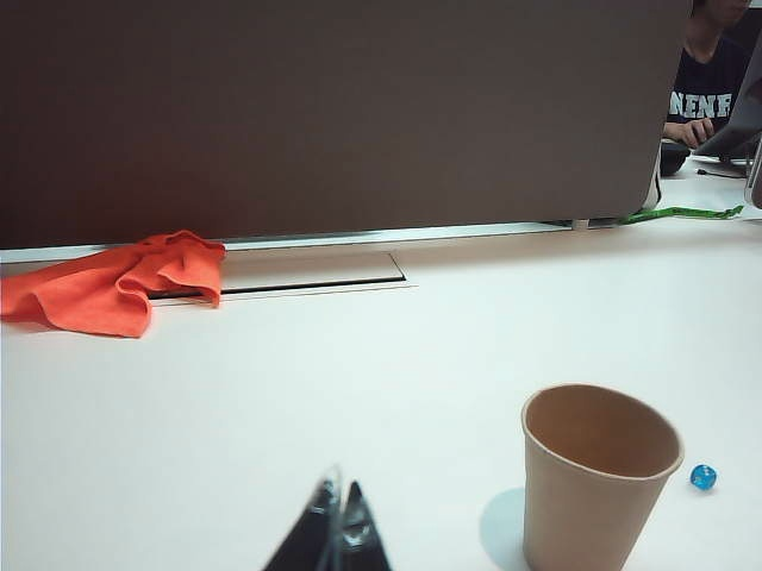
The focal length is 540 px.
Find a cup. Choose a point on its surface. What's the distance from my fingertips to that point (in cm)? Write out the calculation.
Where the fingertips would meet: pixel (338, 503), depth ≈ 9.5 cm
Cup: pixel (595, 482), depth ≈ 24.6 cm
Ahead = object depth - fingertip depth = 24.6 - 9.5 = 15.1 cm
Right of the fingertips ≈ 10.2 cm
Down from the fingertips ≈ 5.1 cm
Straight-line distance = √(ahead² + right² + down²) = √(15.1² + 10.2² + 5.1²) = 18.9 cm
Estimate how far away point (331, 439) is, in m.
0.399
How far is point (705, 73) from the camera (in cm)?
181.2
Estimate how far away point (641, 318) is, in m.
0.586
